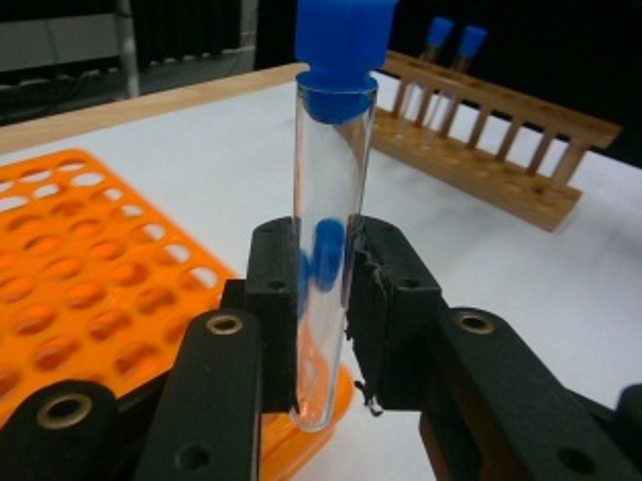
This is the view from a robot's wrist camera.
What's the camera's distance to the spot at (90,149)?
38 cm
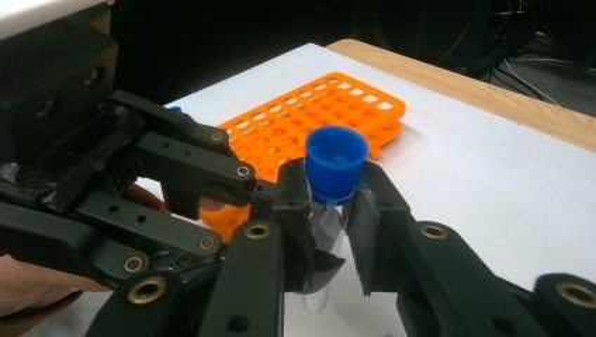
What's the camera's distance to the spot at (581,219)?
26 cm
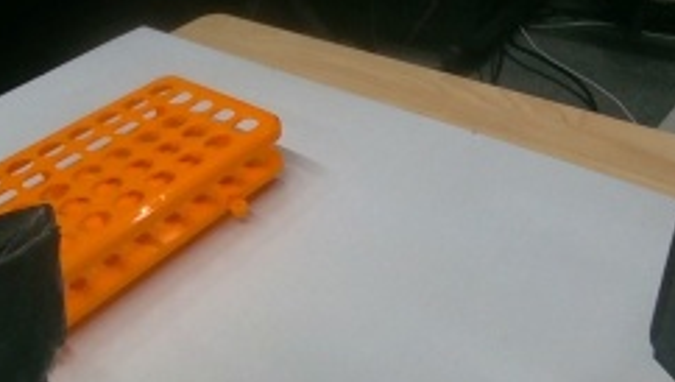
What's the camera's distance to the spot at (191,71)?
55 cm
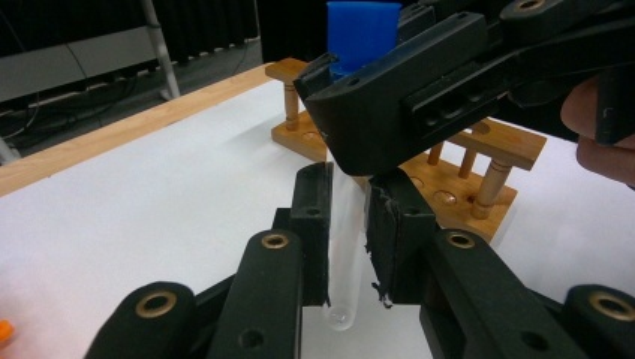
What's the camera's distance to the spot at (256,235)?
7 cm
